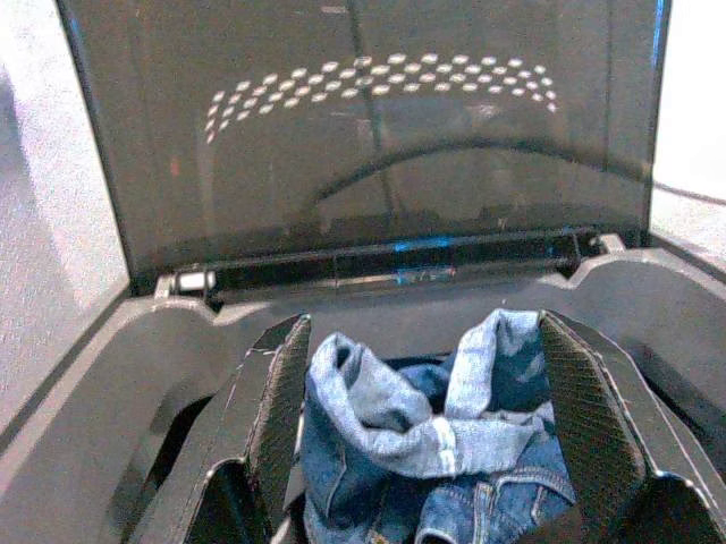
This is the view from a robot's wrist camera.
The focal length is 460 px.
What is the distance between the camera and pixel [701, 283] (cm)? -> About 32.3 cm.
Distance from camera to pixel [362, 296]: does it exceed 20 cm? Yes or no? -> Yes.
For this image, determine the depth of the folded denim at [441, 455]. In cm, please. -> About 31.5 cm.
How far would I have to move to get from the folded denim at [441, 455] to pixel [185, 273] in a straight line (cm)? -> About 24.1 cm.
At what distance from the camera does pixel [207, 224] appear (cm)? -> About 37.8 cm.
From the camera, how far is pixel [250, 193] (cm)? -> About 37.3 cm.
What distance is pixel [505, 105] from the camera at (cm)? -> About 36.0 cm.
How far from the camera would you say pixel [193, 221] is (cm)? -> About 37.6 cm.
